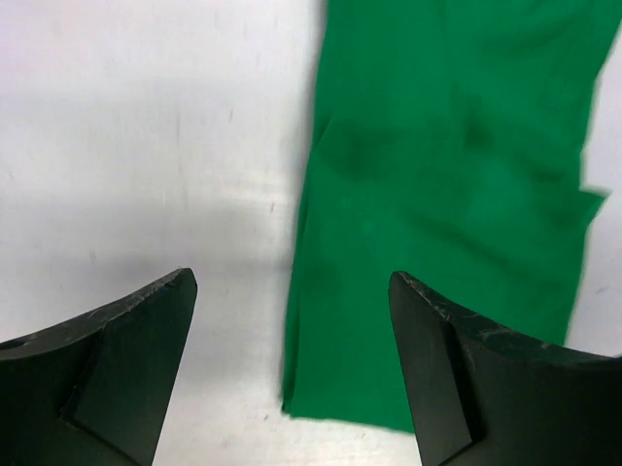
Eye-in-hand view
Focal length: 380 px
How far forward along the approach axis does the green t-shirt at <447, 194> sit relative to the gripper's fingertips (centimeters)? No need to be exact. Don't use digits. Ten centimetres
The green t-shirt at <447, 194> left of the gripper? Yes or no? No
